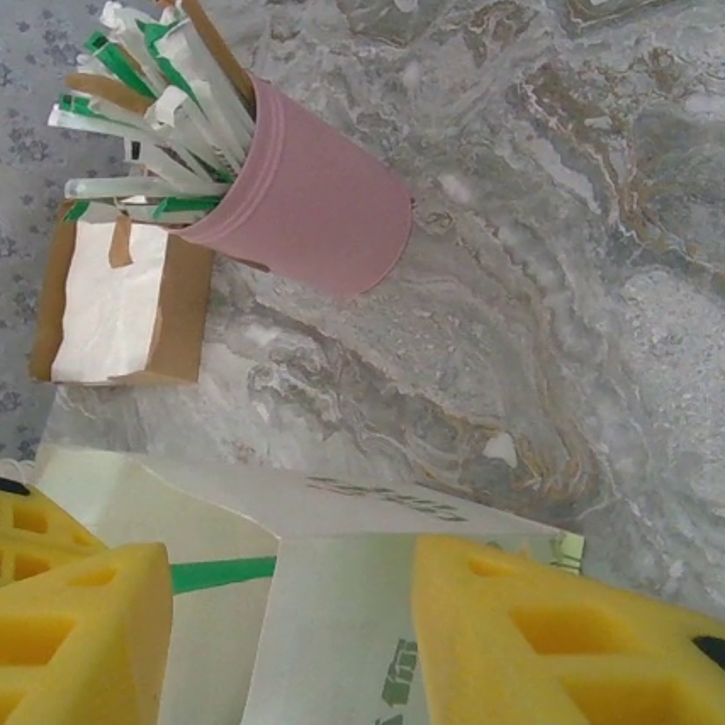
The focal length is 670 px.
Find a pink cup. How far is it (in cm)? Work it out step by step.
Pixel: (316, 223)
Opposite edges: (275, 272), (341, 134)
Size in pixels = √((341 − 275)² + (272 − 134)²) = 153 px
Actual size ≈ 9.9 cm
Distance from the camera = focal length × actual size ÷ size in pixels = 670 × 9.9 ÷ 153 = 43.4 cm
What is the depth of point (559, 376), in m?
0.378
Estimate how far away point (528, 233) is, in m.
0.412
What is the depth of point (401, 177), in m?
0.491
